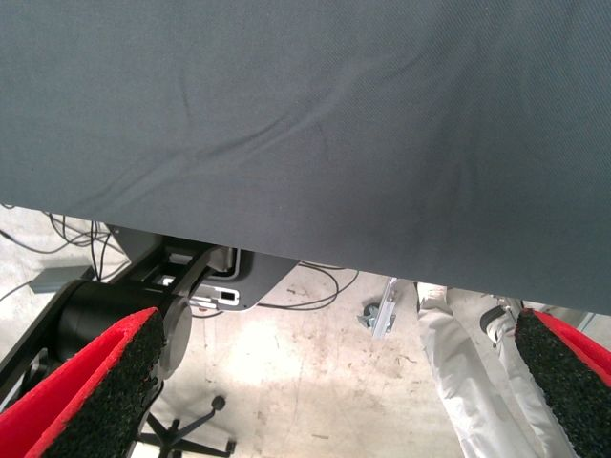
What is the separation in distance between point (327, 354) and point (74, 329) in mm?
1217

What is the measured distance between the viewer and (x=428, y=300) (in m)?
1.364

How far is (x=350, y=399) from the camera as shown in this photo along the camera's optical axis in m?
1.741

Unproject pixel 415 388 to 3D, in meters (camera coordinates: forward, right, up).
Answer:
(1.666, 0.490, -0.696)

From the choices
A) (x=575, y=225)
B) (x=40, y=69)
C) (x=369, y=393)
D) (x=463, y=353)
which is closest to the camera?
(x=40, y=69)

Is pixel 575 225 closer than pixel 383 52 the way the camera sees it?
No

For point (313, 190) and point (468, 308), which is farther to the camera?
point (468, 308)

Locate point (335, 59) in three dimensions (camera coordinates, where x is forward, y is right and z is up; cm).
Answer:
(18.6, 1.4, 9.0)

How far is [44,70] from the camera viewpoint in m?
0.197

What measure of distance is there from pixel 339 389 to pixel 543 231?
164.2cm

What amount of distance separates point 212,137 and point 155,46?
5.3 cm

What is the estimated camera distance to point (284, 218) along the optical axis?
23.8 cm

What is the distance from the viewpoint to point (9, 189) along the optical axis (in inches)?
9.42

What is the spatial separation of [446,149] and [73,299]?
53.4cm

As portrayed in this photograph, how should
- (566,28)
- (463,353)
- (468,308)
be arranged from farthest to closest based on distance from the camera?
(468,308)
(463,353)
(566,28)

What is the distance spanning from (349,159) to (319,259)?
74 millimetres

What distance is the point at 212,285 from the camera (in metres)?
1.005

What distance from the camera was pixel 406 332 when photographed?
1478 mm

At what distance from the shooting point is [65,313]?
50.4 centimetres

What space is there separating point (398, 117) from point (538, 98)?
0.072 m

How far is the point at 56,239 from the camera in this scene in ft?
4.506

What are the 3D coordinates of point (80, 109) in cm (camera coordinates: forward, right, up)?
(20.8, -13.0, 7.2)

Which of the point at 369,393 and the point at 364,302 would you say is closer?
the point at 364,302
